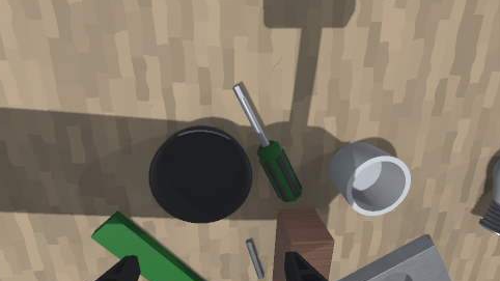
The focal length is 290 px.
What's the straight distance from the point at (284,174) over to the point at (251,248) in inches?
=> Roughly 3 inches.
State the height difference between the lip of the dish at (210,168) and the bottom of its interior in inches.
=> Roughly 1 inch.
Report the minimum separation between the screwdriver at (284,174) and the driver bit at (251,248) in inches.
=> Roughly 2 inches.
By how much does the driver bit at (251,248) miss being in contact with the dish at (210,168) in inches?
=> Roughly 2 inches.
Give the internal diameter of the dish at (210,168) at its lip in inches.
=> Roughly 3 inches.
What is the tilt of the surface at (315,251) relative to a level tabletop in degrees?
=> Roughly 0 degrees.
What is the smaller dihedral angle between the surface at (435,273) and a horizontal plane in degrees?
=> Roughly 0 degrees.
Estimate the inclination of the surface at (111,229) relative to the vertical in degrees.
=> Roughly 89 degrees.
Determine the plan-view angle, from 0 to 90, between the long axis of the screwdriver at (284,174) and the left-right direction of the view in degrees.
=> Roughly 64 degrees.
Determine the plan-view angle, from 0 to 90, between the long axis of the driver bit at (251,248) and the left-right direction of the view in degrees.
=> Roughly 74 degrees.
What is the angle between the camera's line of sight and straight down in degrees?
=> Roughly 19 degrees.
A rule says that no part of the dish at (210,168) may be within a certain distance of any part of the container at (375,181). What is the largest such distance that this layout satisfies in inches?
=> Roughly 3 inches.
